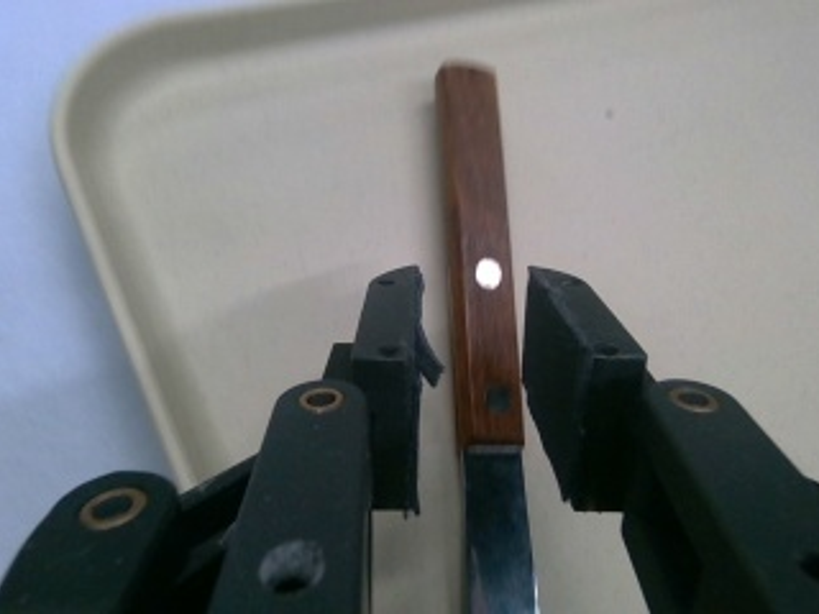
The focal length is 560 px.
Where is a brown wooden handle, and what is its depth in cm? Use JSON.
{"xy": [479, 239], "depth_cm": 11.9}
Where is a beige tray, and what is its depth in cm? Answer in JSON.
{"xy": [730, 131], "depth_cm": 18.3}
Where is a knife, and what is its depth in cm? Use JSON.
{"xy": [502, 589], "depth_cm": 9.2}
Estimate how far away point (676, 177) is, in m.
0.17
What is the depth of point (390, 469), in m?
0.08
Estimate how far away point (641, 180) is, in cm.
16.4
